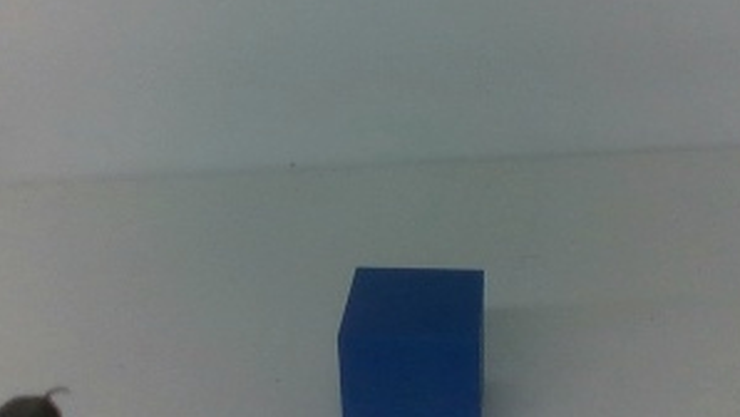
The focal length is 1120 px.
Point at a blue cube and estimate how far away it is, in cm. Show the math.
Location: (410, 363)
Opposite edges: (341, 363), (482, 363)
Span in the image = 482 - 341 = 141 px
Real span: about 5.0 cm
Depth = focal length * real span / span in the image = 1120 * 5.0 / 141 = 39.7 cm
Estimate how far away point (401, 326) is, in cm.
39.7
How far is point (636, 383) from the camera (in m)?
0.45
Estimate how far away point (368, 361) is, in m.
0.40
